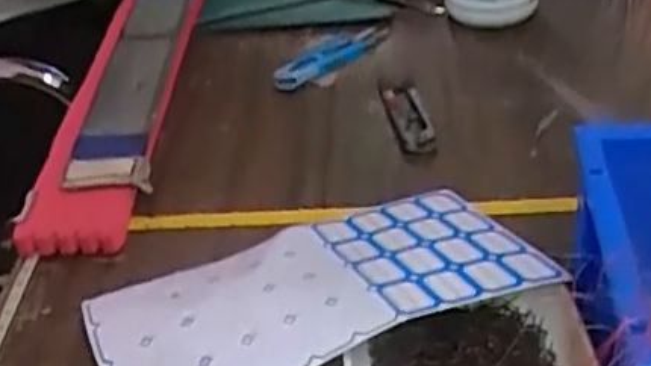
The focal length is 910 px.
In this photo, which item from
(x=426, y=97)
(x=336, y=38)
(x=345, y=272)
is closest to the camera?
(x=345, y=272)

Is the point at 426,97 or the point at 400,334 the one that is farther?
the point at 426,97

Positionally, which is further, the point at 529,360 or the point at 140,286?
the point at 140,286

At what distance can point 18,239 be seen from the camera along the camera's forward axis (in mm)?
475

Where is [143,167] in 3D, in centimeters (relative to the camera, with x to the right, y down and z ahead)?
(-10.0, -0.9, 49.9)

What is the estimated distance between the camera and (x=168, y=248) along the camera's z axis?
48.6cm

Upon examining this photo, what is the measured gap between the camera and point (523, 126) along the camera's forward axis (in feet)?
1.838

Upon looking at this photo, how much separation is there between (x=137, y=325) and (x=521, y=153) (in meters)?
0.253

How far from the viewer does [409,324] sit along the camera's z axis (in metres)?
0.386

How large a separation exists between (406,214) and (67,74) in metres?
0.412

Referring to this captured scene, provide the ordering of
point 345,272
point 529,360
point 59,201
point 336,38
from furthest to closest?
point 336,38, point 59,201, point 345,272, point 529,360

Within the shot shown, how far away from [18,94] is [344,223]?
1.417ft

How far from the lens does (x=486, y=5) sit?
0.672 m

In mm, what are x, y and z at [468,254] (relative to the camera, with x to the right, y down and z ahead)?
(66, 33, 419)

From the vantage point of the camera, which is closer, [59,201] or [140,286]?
[140,286]

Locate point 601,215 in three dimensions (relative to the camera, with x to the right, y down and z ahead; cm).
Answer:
(14.4, 1.7, 47.7)

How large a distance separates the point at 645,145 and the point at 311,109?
0.848 feet

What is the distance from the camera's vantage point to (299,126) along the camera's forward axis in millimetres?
601

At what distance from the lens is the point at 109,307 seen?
0.431 metres

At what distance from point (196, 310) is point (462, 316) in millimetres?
119

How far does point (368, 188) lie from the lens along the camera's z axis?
1.822 ft

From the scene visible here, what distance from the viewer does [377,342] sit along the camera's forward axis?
382 mm

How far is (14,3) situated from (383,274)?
557mm
